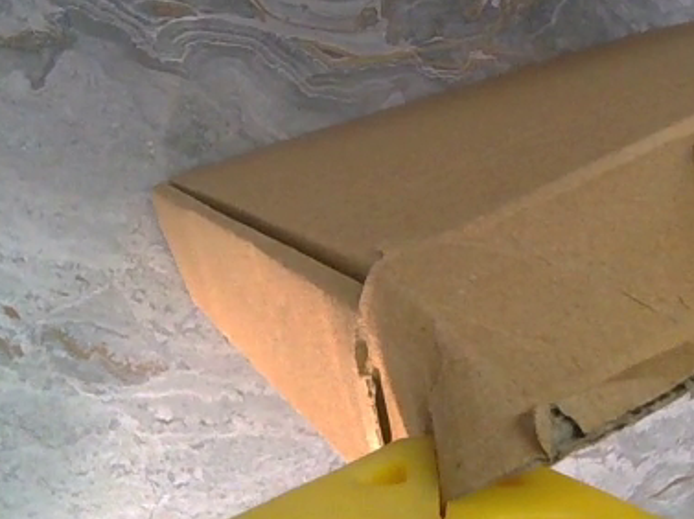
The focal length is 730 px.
Is the paper box at (566,192) less than 8 cm from where the fingers end?
Options: No | Yes
Answer:
Yes
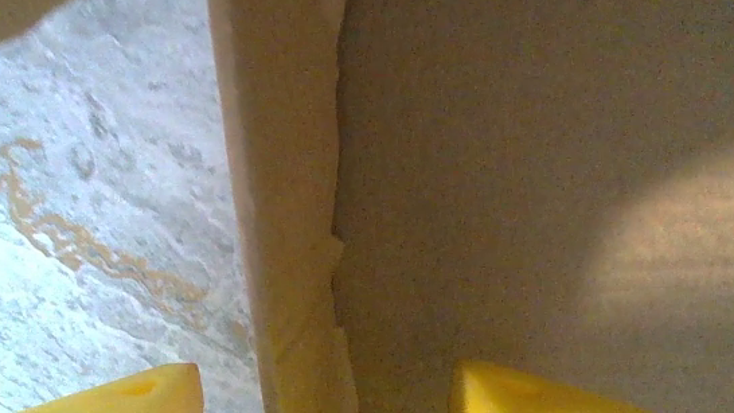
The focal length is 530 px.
Is the paper box at (523,167) less than 3 cm from where the fingers end?
Options: No | Yes
Answer:
No
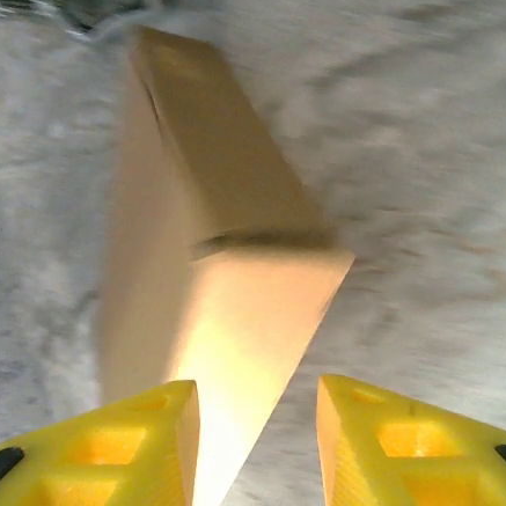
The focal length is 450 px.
Is the box at (206,251) less than 2 cm from where the fingers end?
Options: Yes | No
Answer:
No
